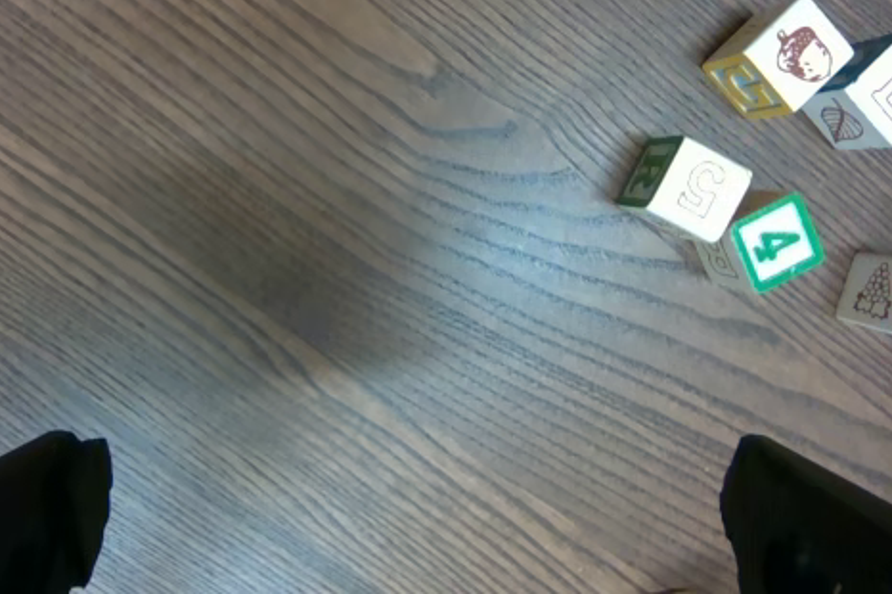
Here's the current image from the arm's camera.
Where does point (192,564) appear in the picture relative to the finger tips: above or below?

below

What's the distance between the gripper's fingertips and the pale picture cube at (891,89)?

9.6 inches

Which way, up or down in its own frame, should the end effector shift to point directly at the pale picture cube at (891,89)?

up

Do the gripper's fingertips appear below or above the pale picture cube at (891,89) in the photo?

below

